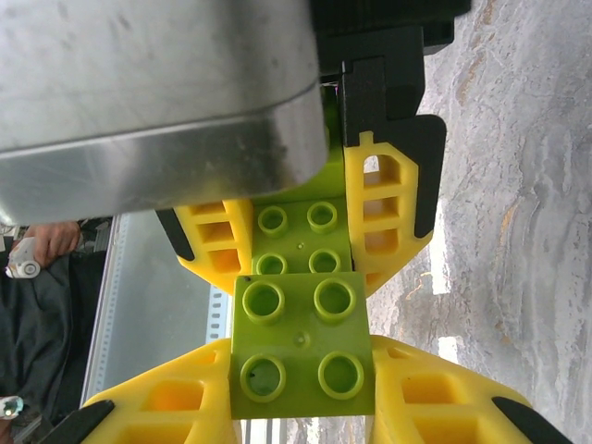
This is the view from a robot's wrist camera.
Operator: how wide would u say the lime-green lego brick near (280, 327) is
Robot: Around 3.1 cm, I'd say.
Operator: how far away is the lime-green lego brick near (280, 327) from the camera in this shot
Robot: 8.2 cm.
